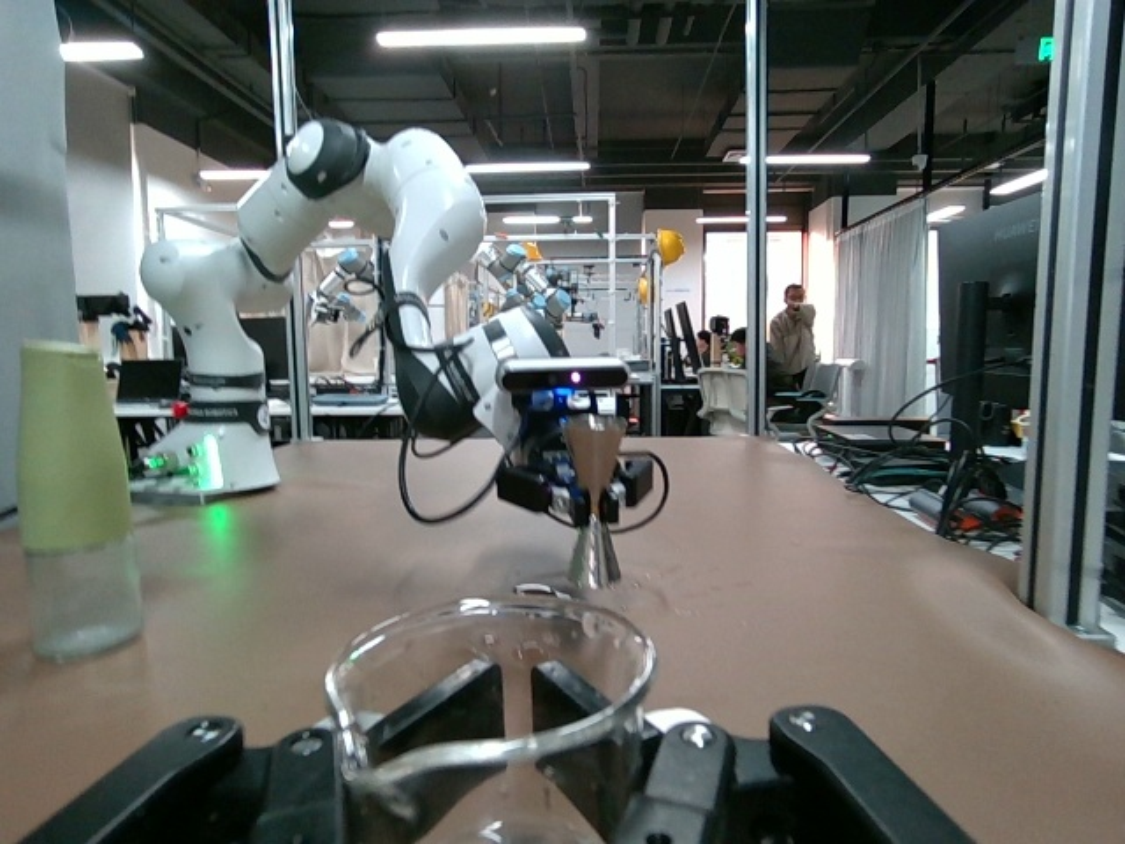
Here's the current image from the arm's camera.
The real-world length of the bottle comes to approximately 9.3 inches.
